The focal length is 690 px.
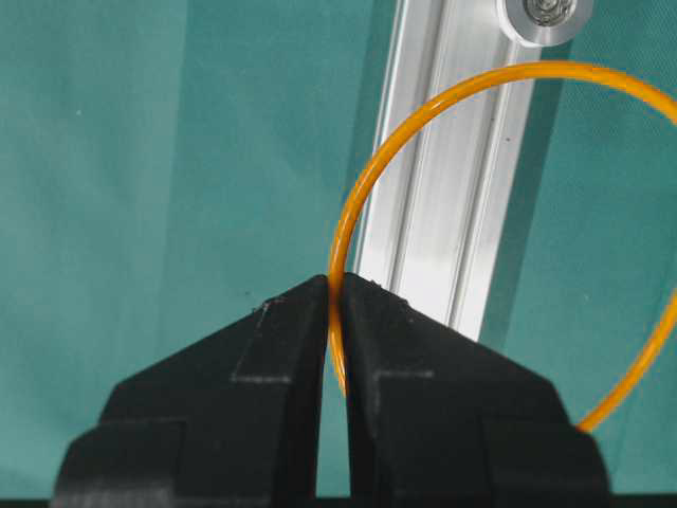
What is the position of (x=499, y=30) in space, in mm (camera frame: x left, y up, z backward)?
(-66, 93, -274)

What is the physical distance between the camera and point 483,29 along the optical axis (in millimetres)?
274

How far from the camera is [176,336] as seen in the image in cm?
34.1

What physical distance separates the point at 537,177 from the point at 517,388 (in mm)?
257

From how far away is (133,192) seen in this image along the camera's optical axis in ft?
1.032

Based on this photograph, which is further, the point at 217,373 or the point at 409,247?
the point at 409,247

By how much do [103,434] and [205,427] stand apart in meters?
0.011

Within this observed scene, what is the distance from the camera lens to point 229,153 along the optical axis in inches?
12.26

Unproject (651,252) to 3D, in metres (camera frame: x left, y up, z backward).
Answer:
(-0.156, 0.006, -0.338)

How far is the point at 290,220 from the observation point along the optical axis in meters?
0.323

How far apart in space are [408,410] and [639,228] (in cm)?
29.2

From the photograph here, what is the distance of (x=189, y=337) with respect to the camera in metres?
0.341

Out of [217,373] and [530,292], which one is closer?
[217,373]

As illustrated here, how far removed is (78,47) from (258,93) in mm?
79

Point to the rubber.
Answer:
[354,206]

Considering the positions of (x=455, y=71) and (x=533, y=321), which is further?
(x=533, y=321)

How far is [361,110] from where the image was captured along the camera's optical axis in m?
0.308

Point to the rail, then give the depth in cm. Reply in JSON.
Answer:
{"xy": [455, 212], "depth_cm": 29.8}

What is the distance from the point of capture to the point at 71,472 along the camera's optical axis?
0.068 meters
